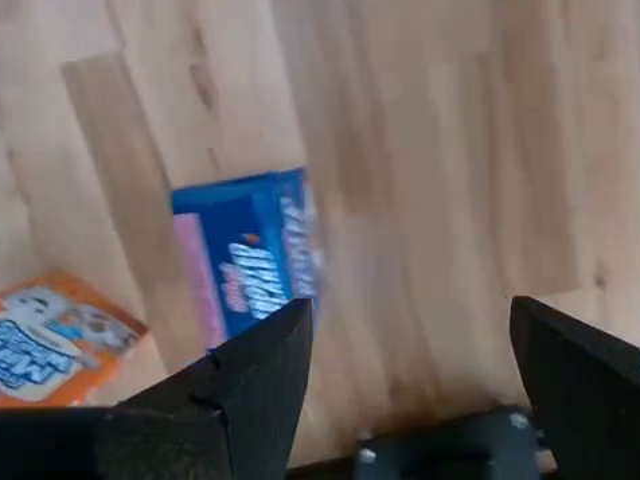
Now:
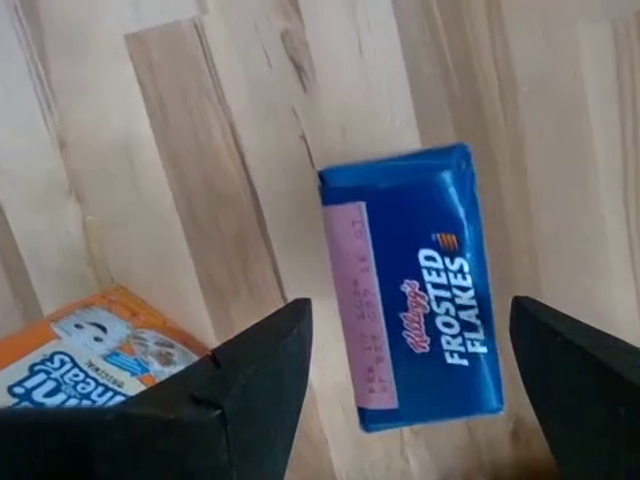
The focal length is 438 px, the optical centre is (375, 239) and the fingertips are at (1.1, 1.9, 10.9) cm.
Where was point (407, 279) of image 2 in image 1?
[224, 262]
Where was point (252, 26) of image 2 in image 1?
[165, 59]
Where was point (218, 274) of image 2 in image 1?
[143, 260]
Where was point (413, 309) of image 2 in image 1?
[230, 282]
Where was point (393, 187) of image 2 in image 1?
[218, 203]
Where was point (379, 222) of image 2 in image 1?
[208, 226]
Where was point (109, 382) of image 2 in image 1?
[48, 343]
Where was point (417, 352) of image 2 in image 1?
[237, 311]
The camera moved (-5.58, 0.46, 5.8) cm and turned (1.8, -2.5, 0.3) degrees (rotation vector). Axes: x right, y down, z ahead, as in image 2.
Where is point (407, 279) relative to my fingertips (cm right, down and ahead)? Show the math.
In image 1: (224, 262)
Lens distortion: small
Without the rotation = (224, 262) rotated by (-1.8, 2.5, -0.3) degrees = (245, 276)
Disparity in x = 245 - 407 = -162 px
Pixels from centre = 245 - 375 = -130 px
Depth = (focal length * move right - pixels from centre * move ahead) / disparity = (438 * (-5.58) - (-130) * 5.8) / (-162) = (-2444.04 - (-754)) / (-162) = -1690.04 / (-162) = 10.4 cm
Right of the camera = (x - centre x) * depth / focal length = (407 - 375) * 10.4 / 438 = 0.8 cm
Down from the camera = (y - centre y) * depth / focal length = (279 - 239) * 10.4 / 438 = 0.9 cm
From the fingertips = (right, down, depth) - fingertips = (0.8, 0.9, 10.4) - (1.1, 1.9, 10.9) = (-0.3, -1.0, -0.5) cm
Between the fingers? maybe
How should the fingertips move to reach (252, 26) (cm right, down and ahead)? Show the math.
In image 1: (165, 59)
Lens distortion: small
Without the rotation = (165, 59) rotated by (-1.8, 2.5, -0.3) degrees = (190, 79)
Disparity in x = 190 - 252 = -62 px
Pixels from centre = 190 - 375 = -185 px
Depth = (focal length * move right - pixels from centre * move ahead) / disparity = (438 * (-5.58) - (-185) * 5.8) / (-62) = (-2444.04 - (-1073)) / (-62) = -1371.04 / (-62) = 22.1 cm
Right of the camera ~ -6.3 cm
Down from the camera ~ -10.9 cm
From the fingertips = (right, down, depth) - fingertips = (-6.3, -10.9, 22.1) - (1.1, 1.9, 10.9) = (-7.4, -12.8, 11.2) cm
Between the fingers? no
